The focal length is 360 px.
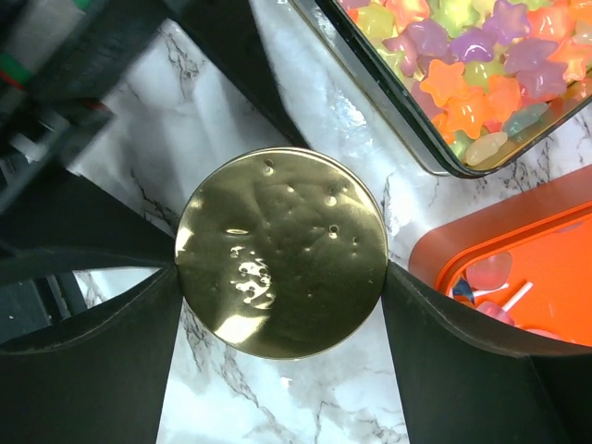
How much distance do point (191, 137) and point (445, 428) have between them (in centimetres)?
18.0

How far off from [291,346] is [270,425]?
11.4 centimetres

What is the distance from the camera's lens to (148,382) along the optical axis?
0.361 feet

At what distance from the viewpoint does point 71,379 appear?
7.4 cm

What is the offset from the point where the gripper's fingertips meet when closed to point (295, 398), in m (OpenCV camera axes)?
(0.004, 0.086, 0.070)

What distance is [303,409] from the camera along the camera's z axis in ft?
0.718

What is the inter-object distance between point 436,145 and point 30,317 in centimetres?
26.1

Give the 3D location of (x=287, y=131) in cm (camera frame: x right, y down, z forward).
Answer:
(-0.5, -4.2, 16.6)

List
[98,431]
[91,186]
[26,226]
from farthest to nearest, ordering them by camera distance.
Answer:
[91,186] > [26,226] > [98,431]

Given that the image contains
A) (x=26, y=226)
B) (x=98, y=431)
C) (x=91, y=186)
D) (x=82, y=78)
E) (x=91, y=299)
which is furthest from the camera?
(x=91, y=299)

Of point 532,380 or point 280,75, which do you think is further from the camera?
point 280,75

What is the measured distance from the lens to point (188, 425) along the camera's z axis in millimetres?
229

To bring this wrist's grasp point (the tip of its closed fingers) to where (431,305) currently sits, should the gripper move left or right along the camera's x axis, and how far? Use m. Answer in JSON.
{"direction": "right", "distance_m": 0.042}

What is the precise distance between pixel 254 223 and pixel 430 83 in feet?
0.361

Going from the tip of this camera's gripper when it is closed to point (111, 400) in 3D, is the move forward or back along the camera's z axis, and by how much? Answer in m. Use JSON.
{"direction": "back", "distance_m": 0.060}

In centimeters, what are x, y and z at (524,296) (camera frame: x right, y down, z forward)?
(12.2, 3.9, 19.3)

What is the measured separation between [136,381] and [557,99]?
0.669 feet

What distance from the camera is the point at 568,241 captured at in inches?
7.35

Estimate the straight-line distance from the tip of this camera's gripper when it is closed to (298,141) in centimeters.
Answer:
6.6

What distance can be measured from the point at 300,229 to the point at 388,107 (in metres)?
0.084

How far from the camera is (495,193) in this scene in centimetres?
19.2

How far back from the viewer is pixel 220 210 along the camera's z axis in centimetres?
13.4

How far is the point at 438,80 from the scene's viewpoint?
0.172 meters

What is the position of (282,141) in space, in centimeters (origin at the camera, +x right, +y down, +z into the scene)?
(-0.9, -4.5, 20.0)

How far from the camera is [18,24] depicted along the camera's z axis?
0.271 feet

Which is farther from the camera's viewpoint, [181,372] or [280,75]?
[181,372]

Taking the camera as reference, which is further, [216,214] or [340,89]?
[340,89]
